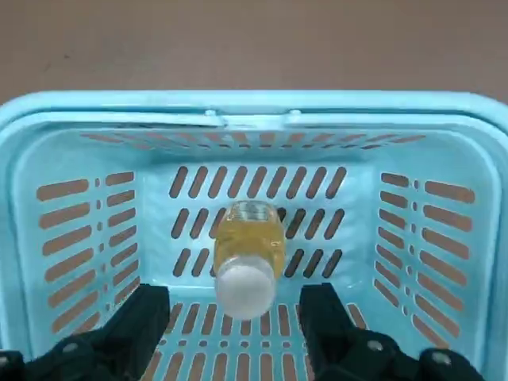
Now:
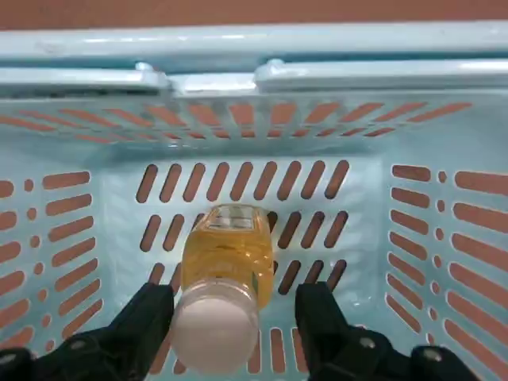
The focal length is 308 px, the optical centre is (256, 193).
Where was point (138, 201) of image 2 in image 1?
[171, 196]
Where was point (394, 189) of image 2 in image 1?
[381, 192]
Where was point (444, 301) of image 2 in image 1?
[414, 280]
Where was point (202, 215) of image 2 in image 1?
[224, 209]
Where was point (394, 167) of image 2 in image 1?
[383, 174]
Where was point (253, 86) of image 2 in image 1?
[279, 124]
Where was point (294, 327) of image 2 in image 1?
[297, 304]
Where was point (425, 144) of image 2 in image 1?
[405, 158]
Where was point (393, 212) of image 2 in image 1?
[380, 210]
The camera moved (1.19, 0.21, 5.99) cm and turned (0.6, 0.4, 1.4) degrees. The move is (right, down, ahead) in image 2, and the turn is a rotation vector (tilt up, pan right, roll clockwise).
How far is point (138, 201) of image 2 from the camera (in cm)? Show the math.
Same point in image 1: (171, 196)
Lens distortion: small
Corrected for the turn = (171, 196) rotated by (-0.6, -0.4, -1.4) degrees = (169, 201)
Parallax in x = 169 - 138 = 31 px
Pixels from centre = 169 - 256 = -87 px
Depth = (focal length * move right - pixels from centre * move ahead) / parallax = (308 * 1.19 - (-87) * 5.99) / 31 = (366.52 - (-521.13)) / 31 = 887.65 / 31 = 28.6 cm
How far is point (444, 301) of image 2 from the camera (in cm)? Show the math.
Same point in image 1: (414, 280)
Lens distortion: small
Corrected for the turn = (414, 280) rotated by (-0.6, -0.4, -1.4) degrees = (414, 279)
Parallax in x = 414 - 444 = -30 px
Pixels from centre = 414 - 256 = 158 px
Depth = (focal length * move right - pixels from centre * move ahead) / parallax = (308 * 1.19 - 158 * 5.99) / (-30) = (366.52 - 946.42) / (-30) = -579.9 / (-30) = 19.3 cm
